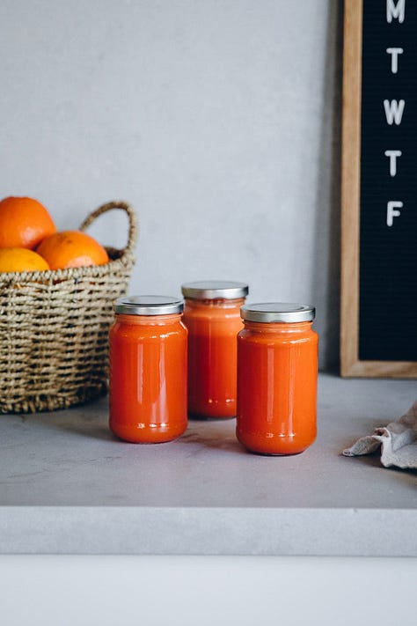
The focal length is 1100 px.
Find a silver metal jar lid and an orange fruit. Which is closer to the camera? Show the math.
Silver metal jar lid: at (277, 312), depth ≈ 96.7 cm
Orange fruit: at (71, 250), depth ≈ 110.4 cm
Compare the depths: 96.7 < 110.4
Closer: silver metal jar lid
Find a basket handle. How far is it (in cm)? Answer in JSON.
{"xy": [129, 217], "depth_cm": 119.0}
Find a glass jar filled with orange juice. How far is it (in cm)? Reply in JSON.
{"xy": [276, 378], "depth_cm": 97.2}
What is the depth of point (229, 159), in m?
1.279
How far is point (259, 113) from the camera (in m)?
1.271
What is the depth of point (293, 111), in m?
1.271
